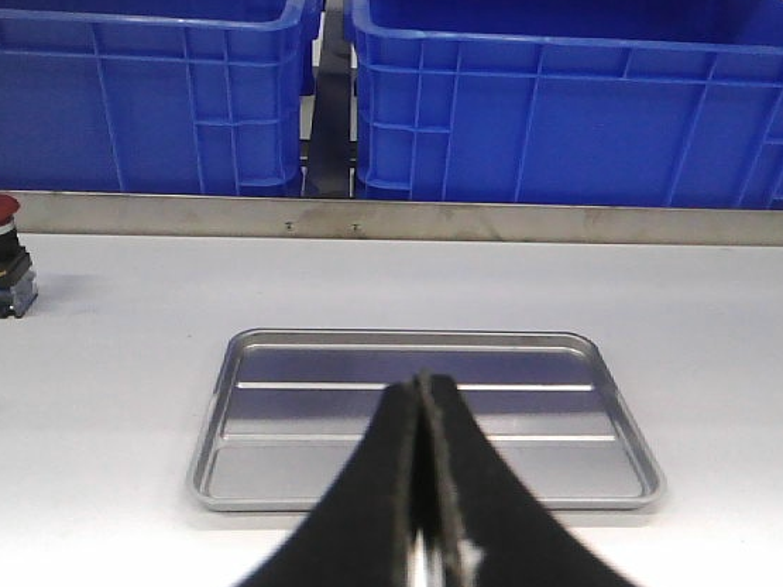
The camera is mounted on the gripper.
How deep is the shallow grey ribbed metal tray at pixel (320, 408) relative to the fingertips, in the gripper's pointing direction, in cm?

24.1cm

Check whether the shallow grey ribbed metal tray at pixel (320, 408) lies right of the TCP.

No

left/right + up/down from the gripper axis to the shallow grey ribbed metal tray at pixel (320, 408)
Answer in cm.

Left 5.4cm and down 15.8cm

